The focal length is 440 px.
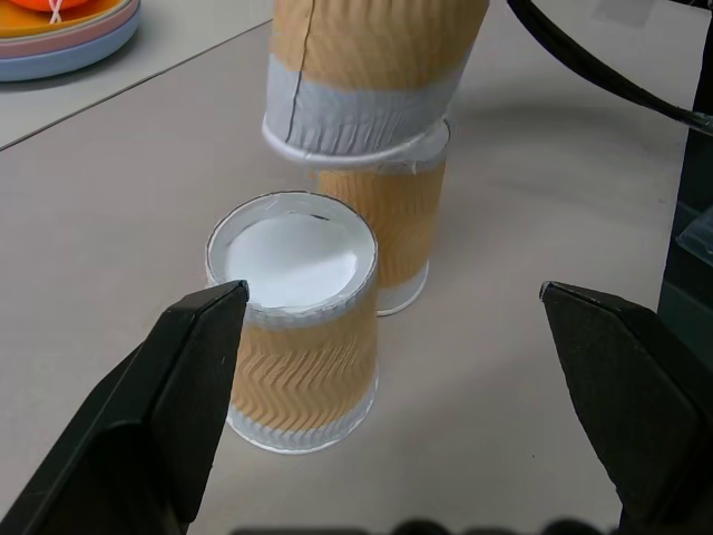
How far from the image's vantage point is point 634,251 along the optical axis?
0.879 ft

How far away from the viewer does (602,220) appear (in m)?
0.284

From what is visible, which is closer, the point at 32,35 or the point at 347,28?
the point at 347,28

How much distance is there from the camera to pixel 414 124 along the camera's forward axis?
0.143m

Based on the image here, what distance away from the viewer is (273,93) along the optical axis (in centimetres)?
13.7

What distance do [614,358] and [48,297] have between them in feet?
0.819

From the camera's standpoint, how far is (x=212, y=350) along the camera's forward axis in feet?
0.258

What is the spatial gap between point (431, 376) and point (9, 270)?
8.95 inches

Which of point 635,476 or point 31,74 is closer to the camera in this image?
point 635,476

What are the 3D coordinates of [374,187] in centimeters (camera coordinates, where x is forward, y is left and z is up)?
(17.4, -0.7, 3.2)

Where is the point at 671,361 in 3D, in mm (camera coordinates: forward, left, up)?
(65, -47, -14)

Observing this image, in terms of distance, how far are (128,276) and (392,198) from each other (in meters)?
0.150

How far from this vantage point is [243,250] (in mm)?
138

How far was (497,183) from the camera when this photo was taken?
11.85 inches

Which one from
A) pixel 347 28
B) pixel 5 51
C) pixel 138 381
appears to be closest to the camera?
pixel 138 381

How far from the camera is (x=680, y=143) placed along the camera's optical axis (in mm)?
348

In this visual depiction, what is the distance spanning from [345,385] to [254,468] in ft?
0.185

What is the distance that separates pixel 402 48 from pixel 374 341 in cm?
10.1

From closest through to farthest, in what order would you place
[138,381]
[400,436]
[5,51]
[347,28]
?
[138,381]
[347,28]
[400,436]
[5,51]

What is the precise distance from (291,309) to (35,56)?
0.345 m

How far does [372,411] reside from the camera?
0.194m

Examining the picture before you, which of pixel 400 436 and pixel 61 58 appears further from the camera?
pixel 61 58

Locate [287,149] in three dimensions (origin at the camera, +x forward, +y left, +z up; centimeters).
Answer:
(14.6, 2.3, 3.9)
